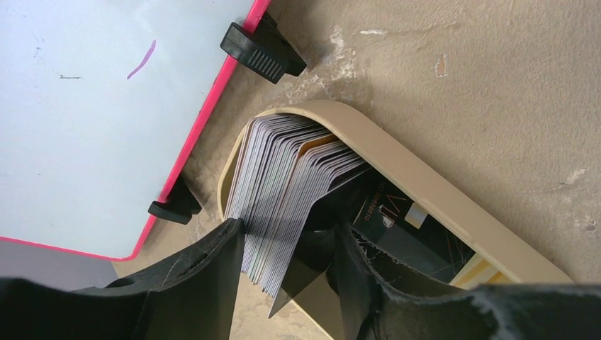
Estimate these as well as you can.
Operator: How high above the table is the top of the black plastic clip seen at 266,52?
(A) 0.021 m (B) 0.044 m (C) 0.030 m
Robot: (B)
